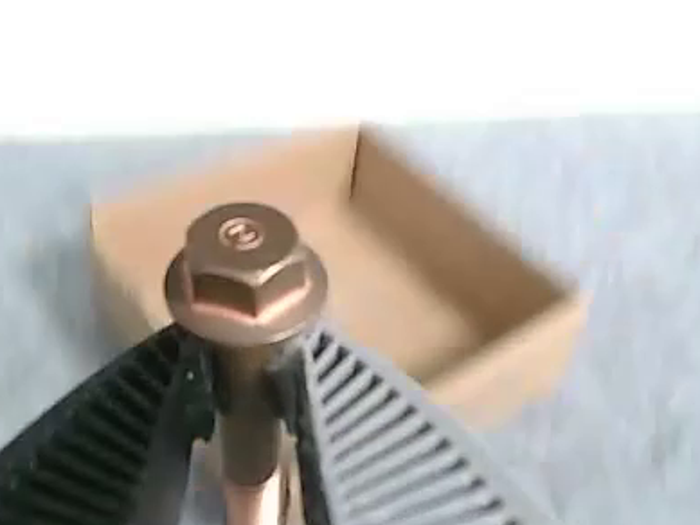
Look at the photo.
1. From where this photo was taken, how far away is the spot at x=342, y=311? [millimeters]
~388mm
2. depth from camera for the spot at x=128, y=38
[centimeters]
~43.5cm
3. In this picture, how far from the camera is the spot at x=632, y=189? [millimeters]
~496mm
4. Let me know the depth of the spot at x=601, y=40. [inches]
~20.9in
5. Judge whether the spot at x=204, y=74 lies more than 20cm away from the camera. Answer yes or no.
Yes
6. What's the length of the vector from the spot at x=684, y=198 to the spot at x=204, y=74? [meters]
~0.289m
